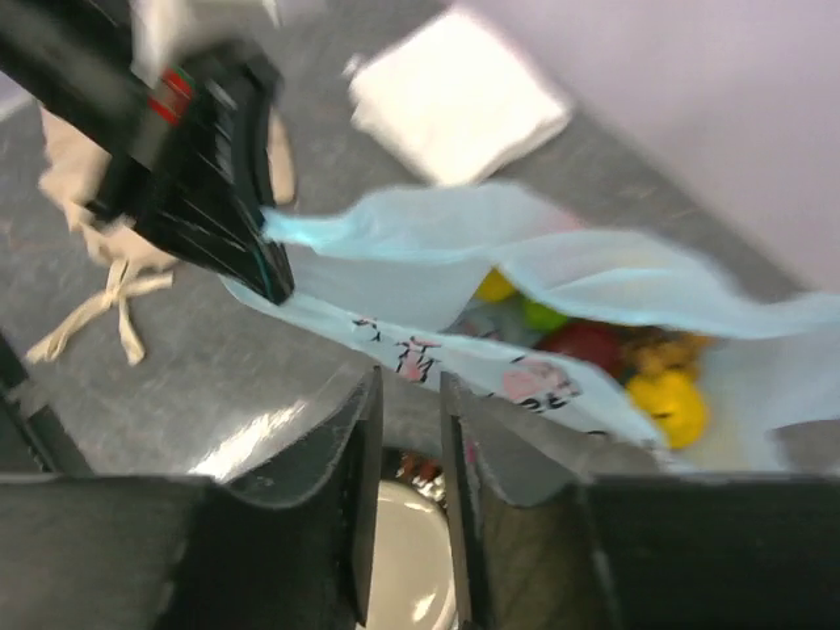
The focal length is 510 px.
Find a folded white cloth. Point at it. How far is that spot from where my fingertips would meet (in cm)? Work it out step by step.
Where the fingertips would meet: pixel (410, 387), depth ≈ 14.9 cm
Folded white cloth: pixel (460, 92), depth ≈ 60.4 cm
Ahead = object depth - fingertip depth = 60.4 - 14.9 = 45.5 cm
Right of the fingertips ≈ 5.2 cm
Down from the fingertips ≈ -28.5 cm
Straight-line distance = sqrt(ahead^2 + right^2 + down^2) = sqrt(45.5^2 + 5.2^2 + (-28.5)^2) = 53.9 cm
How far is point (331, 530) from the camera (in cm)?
7.4
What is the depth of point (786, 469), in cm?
50.4
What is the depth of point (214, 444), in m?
0.501
